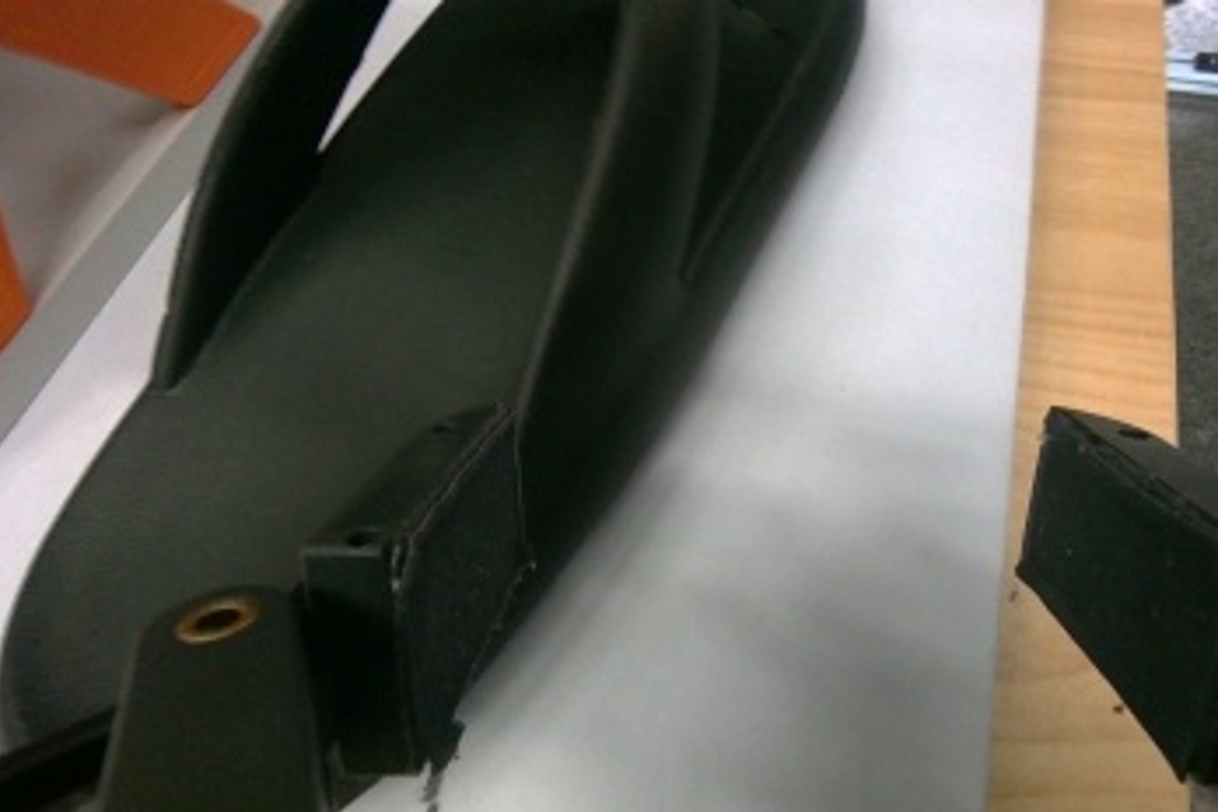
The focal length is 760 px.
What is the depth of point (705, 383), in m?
0.171
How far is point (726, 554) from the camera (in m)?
0.152
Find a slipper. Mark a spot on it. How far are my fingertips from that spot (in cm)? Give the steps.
Where the fingertips would meet: pixel (758, 463), depth ≈ 11.2 cm
Slipper: pixel (467, 267), depth ≈ 16.6 cm
Forward = object depth − fingertip depth = 16.6 − 11.2 = 5.4 cm
Right of the fingertips ≈ -5.9 cm
Down from the fingertips ≈ -4.0 cm
Distance = √(forward² + right² + down²) = √(5.4² + (-5.9)² + (-4.0)²) = 8.9 cm
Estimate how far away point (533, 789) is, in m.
0.134
